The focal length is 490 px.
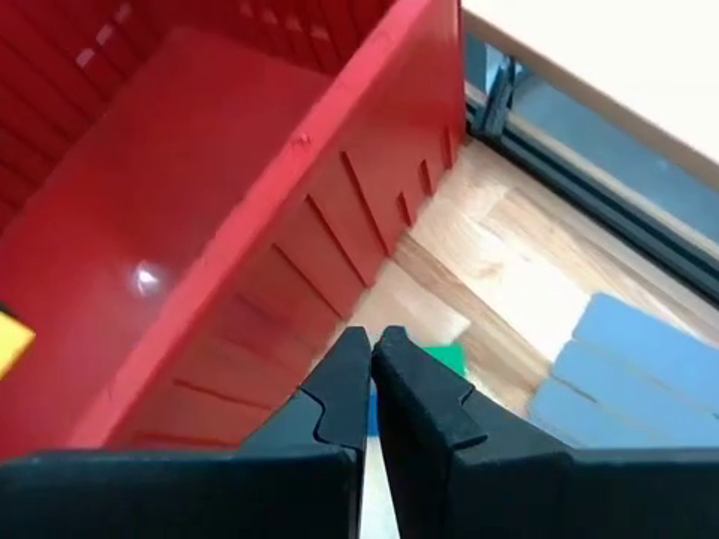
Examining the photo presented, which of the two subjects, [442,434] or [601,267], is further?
[601,267]

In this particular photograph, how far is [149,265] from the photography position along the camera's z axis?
1.491 ft

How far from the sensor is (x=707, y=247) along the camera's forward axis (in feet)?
1.18

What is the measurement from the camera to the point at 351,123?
0.714 feet

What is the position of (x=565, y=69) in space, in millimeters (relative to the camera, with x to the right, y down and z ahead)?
(166, -162, 402)

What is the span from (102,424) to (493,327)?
0.909 ft

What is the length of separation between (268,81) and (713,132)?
15.28 inches

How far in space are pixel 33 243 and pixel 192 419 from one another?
0.37m

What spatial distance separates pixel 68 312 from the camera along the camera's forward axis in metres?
0.46

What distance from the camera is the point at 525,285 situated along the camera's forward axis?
38.4cm

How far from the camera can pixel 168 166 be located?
1.618 ft

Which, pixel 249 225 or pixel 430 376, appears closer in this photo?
pixel 430 376

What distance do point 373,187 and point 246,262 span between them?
11.7 cm

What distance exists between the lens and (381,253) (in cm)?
38.9

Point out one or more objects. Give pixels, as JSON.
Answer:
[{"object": "green block", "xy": [439, 357]}]

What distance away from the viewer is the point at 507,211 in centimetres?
41.0

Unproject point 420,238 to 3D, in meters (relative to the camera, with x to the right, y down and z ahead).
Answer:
(0.051, -0.026, 0.417)

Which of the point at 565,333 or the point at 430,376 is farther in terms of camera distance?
the point at 565,333
